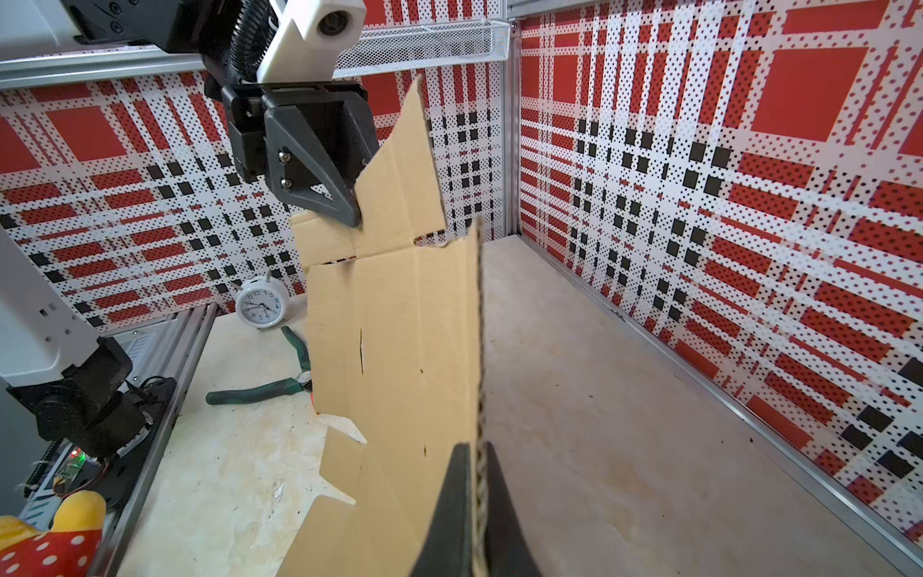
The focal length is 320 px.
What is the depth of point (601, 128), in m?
0.554
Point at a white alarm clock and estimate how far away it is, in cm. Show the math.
Location: (261, 301)
Edges: (251, 326), (272, 277)
Apparent size = sqrt((272 - 251)**2 + (326 - 277)**2) = 53 px
Physical size ~ 9.6 cm
Depth = focal length * physical size / apparent size = 320 * 9.6 / 53 = 58.0 cm
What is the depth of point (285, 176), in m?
0.228
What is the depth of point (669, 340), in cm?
55.2
